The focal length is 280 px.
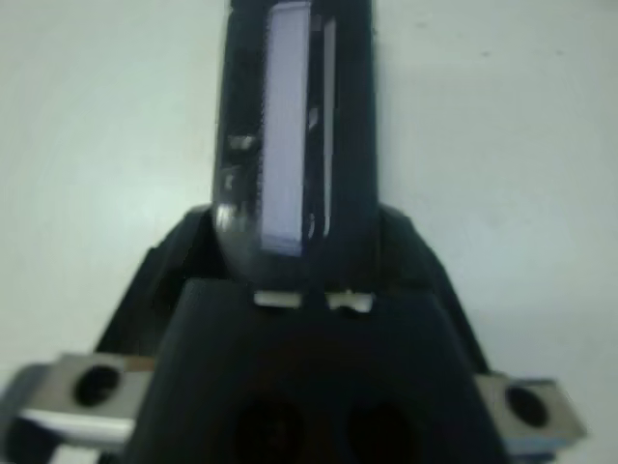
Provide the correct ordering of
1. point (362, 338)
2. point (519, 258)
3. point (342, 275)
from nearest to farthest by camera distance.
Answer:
point (362, 338), point (342, 275), point (519, 258)

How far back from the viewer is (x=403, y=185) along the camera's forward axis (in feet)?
0.39

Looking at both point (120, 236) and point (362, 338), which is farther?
point (120, 236)

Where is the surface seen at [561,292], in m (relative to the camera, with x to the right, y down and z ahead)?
(0.103, 0.023, 0.107)

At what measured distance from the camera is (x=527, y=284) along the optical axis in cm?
10.8

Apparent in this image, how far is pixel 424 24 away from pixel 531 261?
4.35 inches

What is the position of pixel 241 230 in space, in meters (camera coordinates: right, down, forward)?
(-0.016, -0.001, 0.093)

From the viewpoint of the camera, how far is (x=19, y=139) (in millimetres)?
129

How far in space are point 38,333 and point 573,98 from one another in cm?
24.6

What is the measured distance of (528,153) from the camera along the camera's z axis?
0.12m

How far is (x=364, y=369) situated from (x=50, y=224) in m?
0.14

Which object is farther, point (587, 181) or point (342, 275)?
point (587, 181)

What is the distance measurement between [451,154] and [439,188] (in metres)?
0.01

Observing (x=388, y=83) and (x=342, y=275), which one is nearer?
(x=342, y=275)

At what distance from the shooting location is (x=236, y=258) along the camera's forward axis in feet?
0.30

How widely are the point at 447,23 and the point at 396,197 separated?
0.08 meters

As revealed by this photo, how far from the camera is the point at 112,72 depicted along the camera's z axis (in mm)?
132

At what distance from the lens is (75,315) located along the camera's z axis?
116 mm

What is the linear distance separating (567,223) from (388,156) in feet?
0.24

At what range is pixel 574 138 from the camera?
4.53 inches

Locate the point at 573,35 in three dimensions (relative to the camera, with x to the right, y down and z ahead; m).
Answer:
(0.128, -0.090, 0.123)

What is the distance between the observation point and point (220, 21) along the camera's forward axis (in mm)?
133

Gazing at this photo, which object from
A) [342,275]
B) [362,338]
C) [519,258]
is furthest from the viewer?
[519,258]
